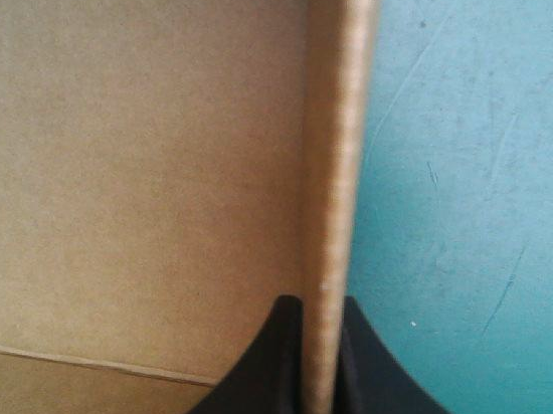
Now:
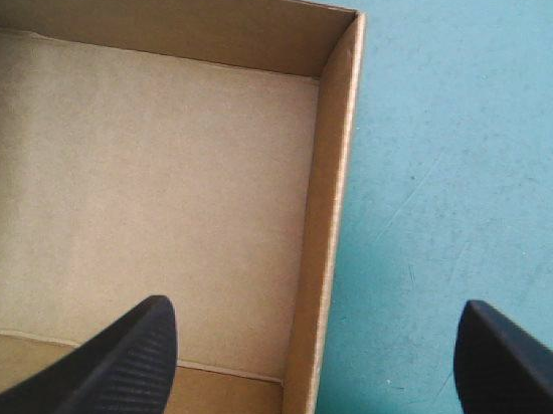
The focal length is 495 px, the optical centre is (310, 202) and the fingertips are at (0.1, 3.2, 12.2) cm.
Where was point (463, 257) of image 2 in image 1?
[508, 139]
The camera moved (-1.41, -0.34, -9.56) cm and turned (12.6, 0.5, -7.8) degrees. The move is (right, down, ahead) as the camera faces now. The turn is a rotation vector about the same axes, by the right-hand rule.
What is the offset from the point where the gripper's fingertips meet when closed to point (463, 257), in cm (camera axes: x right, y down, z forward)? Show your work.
Same point in image 1: (508, 139)
Lens distortion: small
Corrected for the turn = (508, 139) rotated by (-12.6, -0.5, 7.8) degrees = (503, 275)
Shift in x = 503 - 463 = 40 px
Pixels from centre = 503 - 310 = 193 px
Depth = (focal length · move right - pixels from centre · move ahead) / shift = (495 · (-1.41) - 193 · (-9.56)) / 40 = (-697.95 - (-1845.08)) / 40 = 1147.13 / 40 = 28.7 cm
Right of the camera = (x - centre x) · depth / focal length = (463 - 310) · 28.7 / 495 = 8.9 cm
Down from the camera = (y - centre y) · depth / focal length = (257 - 202) · 28.7 / 495 = 3.2 cm
Offset = (right, down, depth) - fingertips = (8.9, 3.2, 28.7) - (0.1, 3.2, 12.2) = (8.8, 0.0, 16.5) cm
Between the fingers? no
